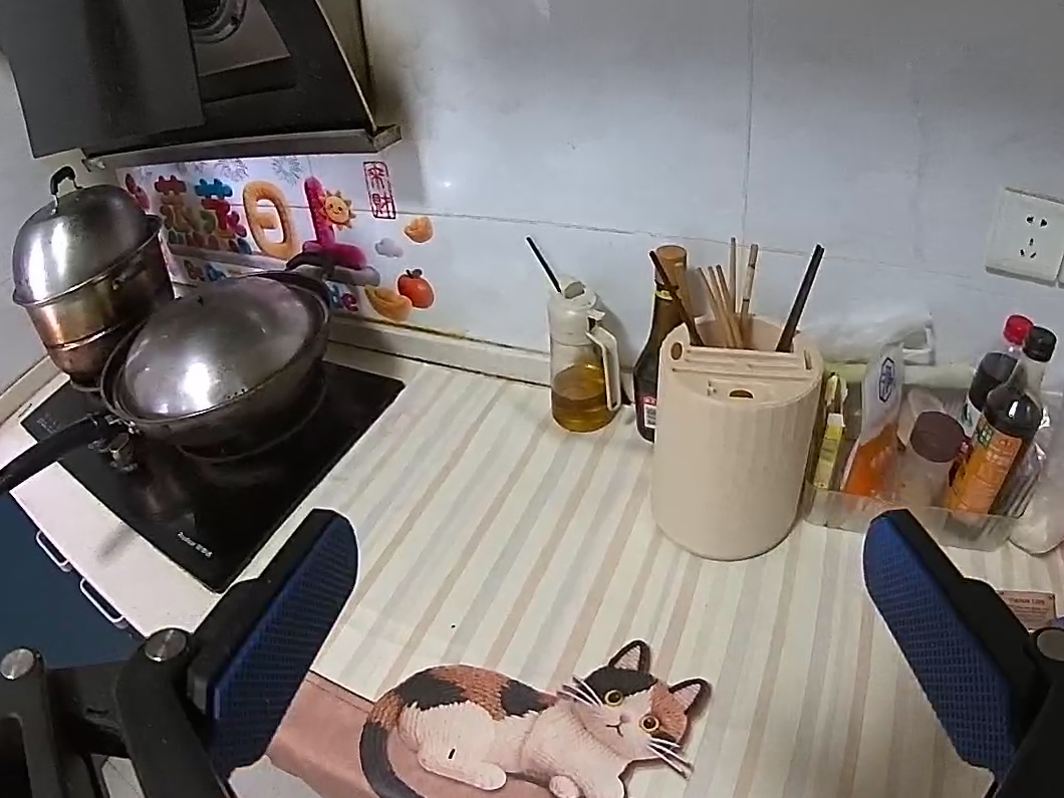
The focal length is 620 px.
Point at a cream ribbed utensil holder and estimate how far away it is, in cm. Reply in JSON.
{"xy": [739, 415], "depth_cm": 46.7}
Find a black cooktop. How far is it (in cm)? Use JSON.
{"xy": [209, 514], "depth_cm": 59.6}
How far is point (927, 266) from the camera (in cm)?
55.5
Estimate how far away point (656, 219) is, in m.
0.634
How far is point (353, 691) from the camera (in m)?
0.440
